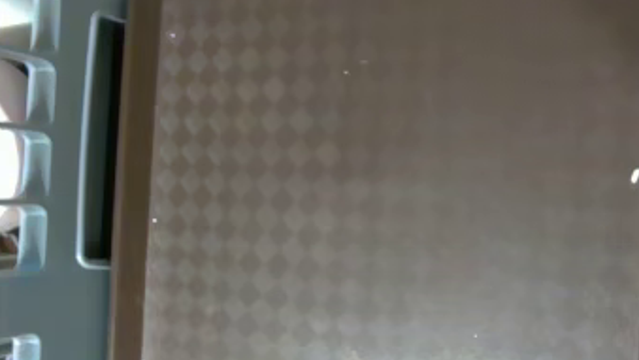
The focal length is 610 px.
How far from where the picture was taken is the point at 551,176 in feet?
0.91

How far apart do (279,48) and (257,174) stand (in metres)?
0.07

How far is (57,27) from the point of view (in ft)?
1.12

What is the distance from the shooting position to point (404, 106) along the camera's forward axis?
1.013 ft

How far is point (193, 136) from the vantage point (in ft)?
1.19

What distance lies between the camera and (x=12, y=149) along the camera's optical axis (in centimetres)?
32.6

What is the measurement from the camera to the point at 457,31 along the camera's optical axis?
299 mm

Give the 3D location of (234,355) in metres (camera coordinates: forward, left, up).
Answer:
(0.344, 0.048, -0.099)

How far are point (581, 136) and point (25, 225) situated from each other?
0.28 meters

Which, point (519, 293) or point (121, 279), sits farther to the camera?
point (121, 279)

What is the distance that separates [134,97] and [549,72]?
0.24 m

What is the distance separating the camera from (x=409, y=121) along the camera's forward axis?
307 millimetres

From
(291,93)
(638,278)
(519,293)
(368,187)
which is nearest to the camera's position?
(638,278)

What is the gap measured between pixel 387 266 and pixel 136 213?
0.16 meters

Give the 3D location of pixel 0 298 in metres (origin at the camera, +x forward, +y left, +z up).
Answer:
(0.315, 0.163, -0.061)

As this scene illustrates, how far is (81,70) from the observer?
35.4 cm

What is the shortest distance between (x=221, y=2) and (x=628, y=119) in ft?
0.75

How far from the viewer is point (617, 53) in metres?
0.27

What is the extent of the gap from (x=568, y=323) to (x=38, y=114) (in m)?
0.29

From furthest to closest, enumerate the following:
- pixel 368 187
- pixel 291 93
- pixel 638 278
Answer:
1. pixel 291 93
2. pixel 368 187
3. pixel 638 278

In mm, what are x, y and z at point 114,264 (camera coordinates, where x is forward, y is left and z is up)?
(368, 123, -51)

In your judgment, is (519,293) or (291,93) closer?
(519,293)

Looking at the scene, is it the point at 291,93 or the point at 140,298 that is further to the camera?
the point at 140,298
